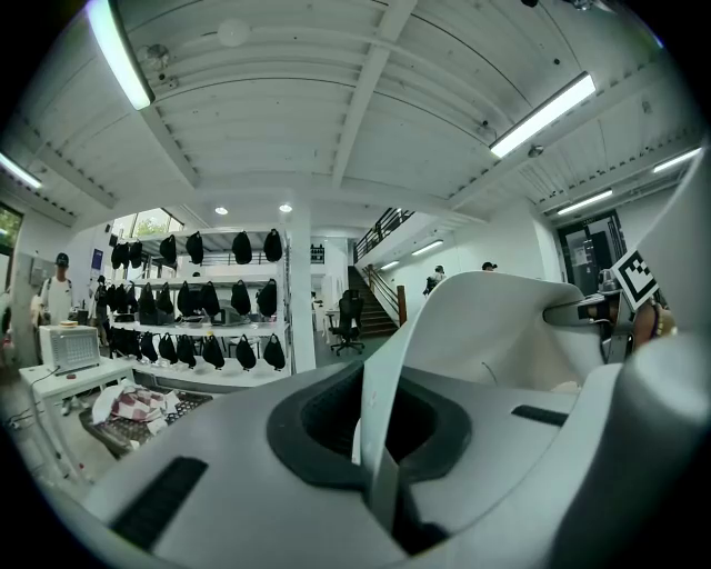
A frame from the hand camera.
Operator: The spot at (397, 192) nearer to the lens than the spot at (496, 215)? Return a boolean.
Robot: True
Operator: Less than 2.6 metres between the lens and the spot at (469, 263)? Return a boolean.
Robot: False
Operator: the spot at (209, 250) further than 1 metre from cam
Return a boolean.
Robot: True
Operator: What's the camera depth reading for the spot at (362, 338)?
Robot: 3.89 metres.
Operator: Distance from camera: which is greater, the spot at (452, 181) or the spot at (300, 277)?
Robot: The spot at (452, 181).
